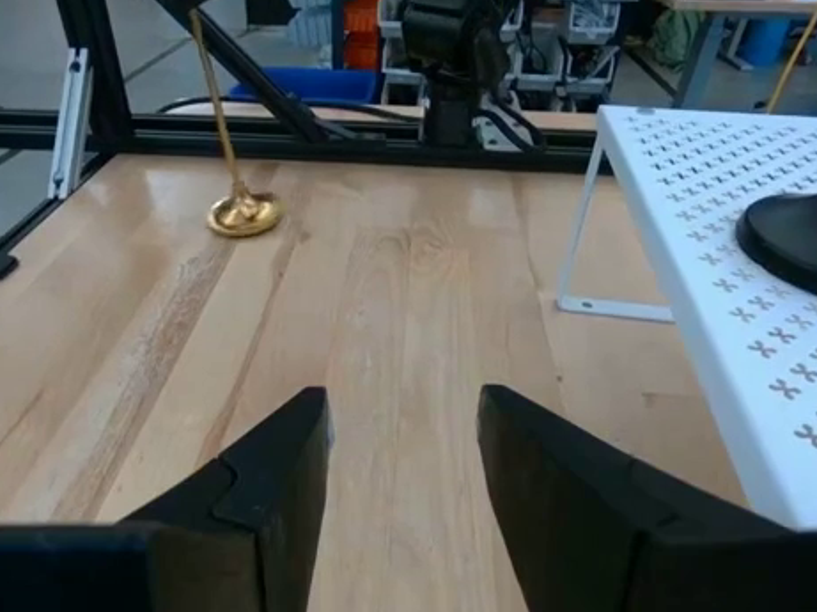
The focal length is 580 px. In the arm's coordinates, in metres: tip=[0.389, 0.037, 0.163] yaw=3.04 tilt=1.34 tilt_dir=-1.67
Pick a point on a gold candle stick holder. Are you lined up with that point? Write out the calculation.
Gold candle stick holder: at (243, 215)
Where the gripper would land if lowered vertically: below the image
Offset right in the image: about -0.101 m
Offset up in the image: about 0.374 m
Image right, in the arm's axes = (cos(yaw), sin(yaw)) = (cos(3.04), sin(3.04)) = (-0.995, 0.101)
Image up, in the arm's axes = (-sin(yaw), cos(yaw)) = (-0.101, -0.995)
Move = offset right * image right + offset up * image up = -0.101 * (-0.995, 0.101) + 0.374 * (-0.101, -0.995) = (0.063, -0.382) m
Goal = tip + move = (0.389, 0.037) + (0.063, -0.382) = (0.452, -0.345) m
Length of the move = sqrt(0.063^2 + (-0.382)^2) = 0.387 m
Lined up (within 0.02 m)? 0.387 >= 0.02, so no
